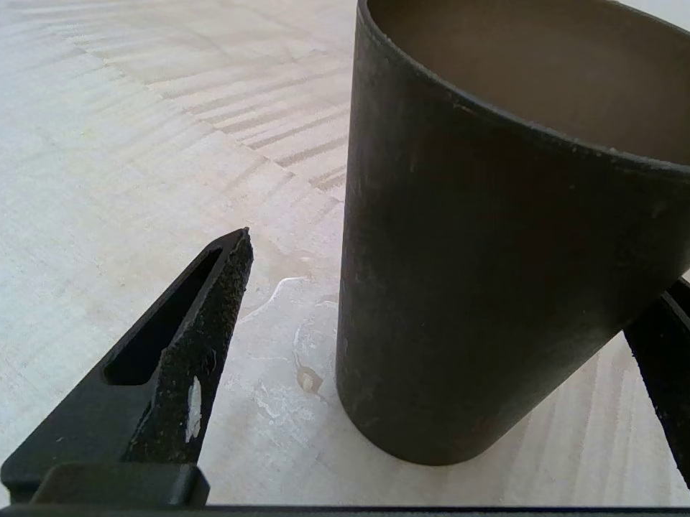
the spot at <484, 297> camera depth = 8.7 cm
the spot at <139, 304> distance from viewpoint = 18.7 cm
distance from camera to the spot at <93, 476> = 6.2 cm
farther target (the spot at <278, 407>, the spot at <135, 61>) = the spot at <135, 61>
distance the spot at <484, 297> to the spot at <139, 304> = 14.6 cm
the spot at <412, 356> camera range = 10.8 cm
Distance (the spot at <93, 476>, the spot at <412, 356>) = 6.7 cm
